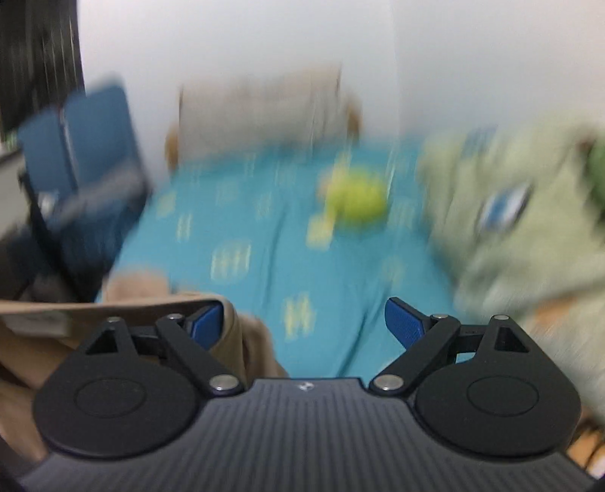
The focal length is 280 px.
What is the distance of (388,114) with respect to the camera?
1.250m

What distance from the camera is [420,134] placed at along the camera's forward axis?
1147 mm

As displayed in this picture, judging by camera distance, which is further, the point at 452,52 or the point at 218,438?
the point at 452,52

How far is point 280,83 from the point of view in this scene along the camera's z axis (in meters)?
1.098

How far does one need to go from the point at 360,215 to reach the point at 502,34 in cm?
71.2

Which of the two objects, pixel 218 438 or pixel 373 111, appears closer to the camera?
pixel 218 438

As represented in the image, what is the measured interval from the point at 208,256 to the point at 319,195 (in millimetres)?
293

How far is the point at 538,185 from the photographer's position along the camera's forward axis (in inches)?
9.43

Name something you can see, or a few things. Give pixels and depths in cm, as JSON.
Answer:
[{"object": "yellow-green plush toy", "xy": [356, 201], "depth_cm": 53.9}]

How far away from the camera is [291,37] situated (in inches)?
39.93

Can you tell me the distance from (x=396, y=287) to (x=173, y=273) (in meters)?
0.393

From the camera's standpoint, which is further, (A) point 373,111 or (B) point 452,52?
(A) point 373,111

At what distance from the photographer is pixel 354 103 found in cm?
120.1

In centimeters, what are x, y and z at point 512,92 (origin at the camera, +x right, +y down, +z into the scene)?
(58.6, -41.4, 56.9)

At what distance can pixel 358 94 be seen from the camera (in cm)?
118.1

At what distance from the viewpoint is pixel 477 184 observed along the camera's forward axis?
0.306 m

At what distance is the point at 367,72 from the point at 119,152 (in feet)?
4.053

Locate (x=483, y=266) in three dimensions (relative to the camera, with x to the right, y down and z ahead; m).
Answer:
(0.195, 0.033, 0.269)
